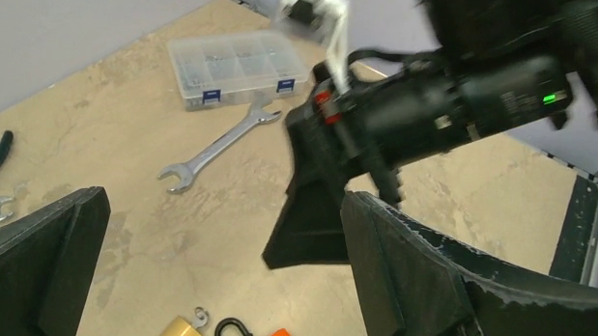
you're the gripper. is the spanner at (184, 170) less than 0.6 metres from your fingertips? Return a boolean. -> true
